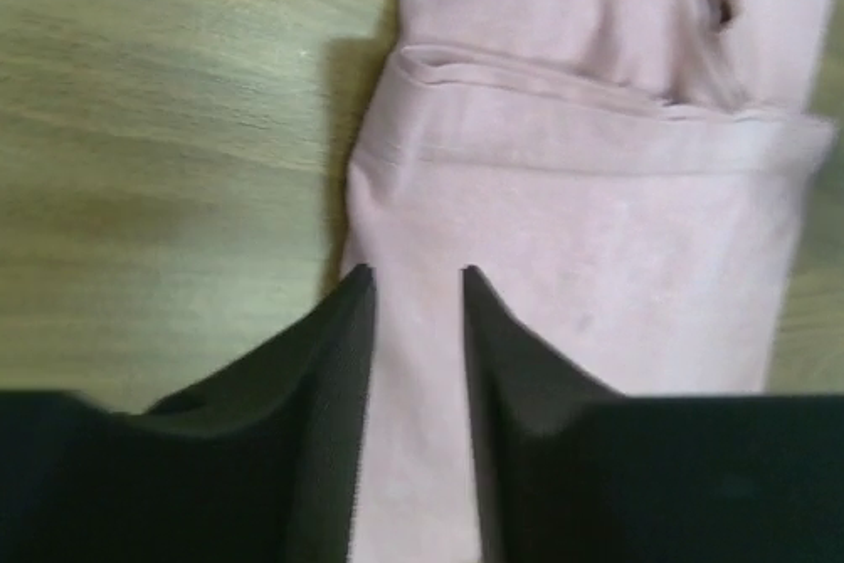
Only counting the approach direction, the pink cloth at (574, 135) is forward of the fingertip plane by 2.9 in.
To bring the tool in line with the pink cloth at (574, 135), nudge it right.
